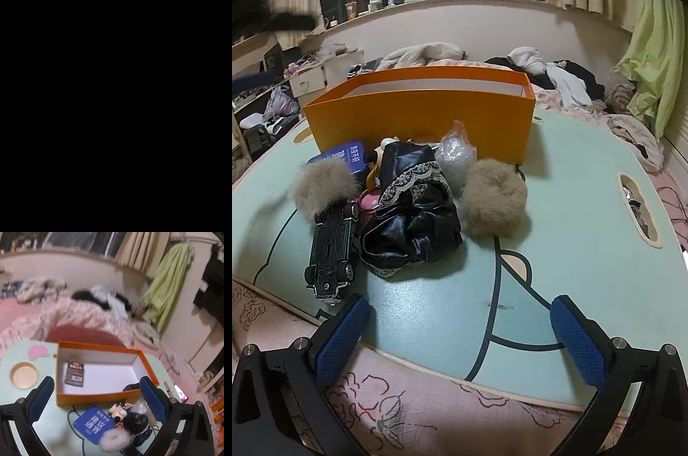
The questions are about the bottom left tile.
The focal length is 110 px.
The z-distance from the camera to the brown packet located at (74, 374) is 24.4 cm.
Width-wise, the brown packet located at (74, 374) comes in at 4.2 cm.
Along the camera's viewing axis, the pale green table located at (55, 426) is 15.6 cm out.
